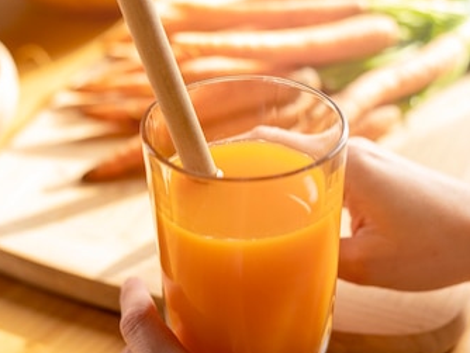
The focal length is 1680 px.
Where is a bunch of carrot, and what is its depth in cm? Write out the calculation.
Pixel: (279, 48)
Endpoints: (59, 99), (467, 34)
Size in the image = √((467 - 59)² + (99 - 34)²) = 413 px
Real size ≈ 25.9 cm
Depth = focal length · real size / size in the image = 1680 · 25.9 / 413 = 105.4 cm
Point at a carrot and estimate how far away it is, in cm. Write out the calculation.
Pixel: (299, 42)
Endpoints: (178, 48), (397, 37)
Size in the image = √((397 - 178)² + (48 - 37)²) = 219 px
Real size ≈ 13.7 cm
Depth = focal length · real size / size in the image = 1680 · 13.7 / 219 = 105.1 cm
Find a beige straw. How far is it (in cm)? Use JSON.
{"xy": [156, 56], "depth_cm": 74.8}
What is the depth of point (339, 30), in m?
1.049
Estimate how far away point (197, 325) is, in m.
0.799
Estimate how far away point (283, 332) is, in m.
0.795
